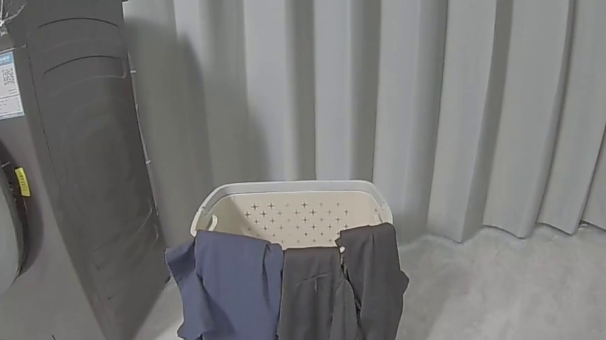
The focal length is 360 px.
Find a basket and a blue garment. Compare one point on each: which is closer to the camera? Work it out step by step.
Basket: pixel (287, 211), depth ≈ 87.0 cm
Blue garment: pixel (227, 277), depth ≈ 61.3 cm
Depths: 61.3 < 87.0
Closer to the camera: blue garment
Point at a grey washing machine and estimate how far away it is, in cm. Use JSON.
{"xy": [2, 97], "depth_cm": 47.4}
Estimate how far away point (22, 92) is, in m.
0.475
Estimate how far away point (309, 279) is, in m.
0.627
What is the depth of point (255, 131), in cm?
111.5
